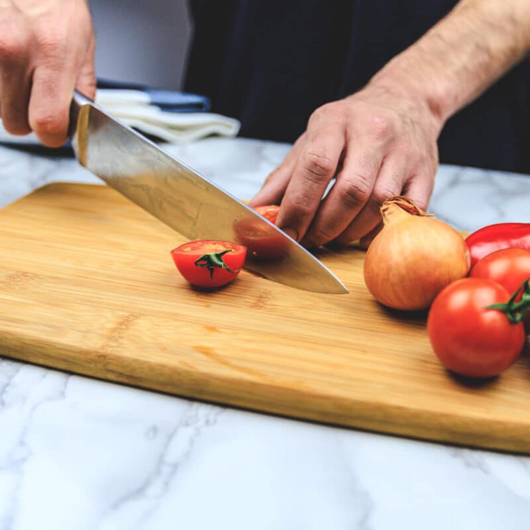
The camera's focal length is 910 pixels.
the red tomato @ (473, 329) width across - 0.056m
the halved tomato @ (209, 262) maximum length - 0.046m
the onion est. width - 0.063m
